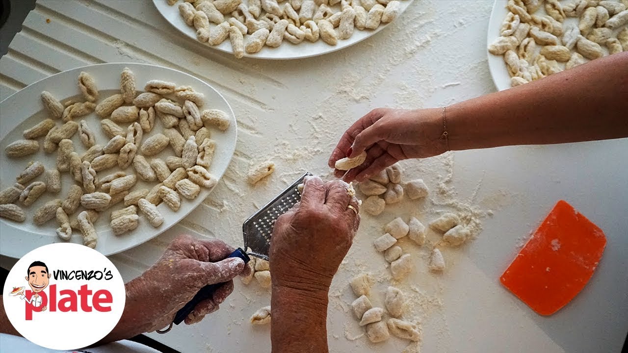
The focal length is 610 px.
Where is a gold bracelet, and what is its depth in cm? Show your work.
Position in the image: (444, 130)
Edges: (443, 107), (447, 150)
Size in the image = √((447 - 443)² + (150 - 107)²) = 43 px
True size ≈ 5.2 cm
Distance = focal length · true size / size in the image = 610 · 5.2 / 43 = 73.8 cm
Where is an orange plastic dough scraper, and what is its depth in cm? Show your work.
Position in the image: (556, 261)
Edges: (526, 303), (586, 218)
Size in the image = √((586 - 526)² + (303 - 218)²) = 104 px
True size ≈ 13.1 cm
Distance = focal length · true size / size in the image = 610 · 13.1 / 104 = 76.8 cm
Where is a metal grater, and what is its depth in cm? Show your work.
Position in the image: (267, 220)
Edges: (247, 253), (306, 172)
Size in the image = √((306 - 247)² + (253 - 172)²) = 100 px
True size ≈ 11.7 cm
Distance = focal length · true size / size in the image = 610 · 11.7 / 100 = 71.4 cm
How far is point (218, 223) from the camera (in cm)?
80.9
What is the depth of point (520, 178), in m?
0.805
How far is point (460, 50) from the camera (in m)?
0.874
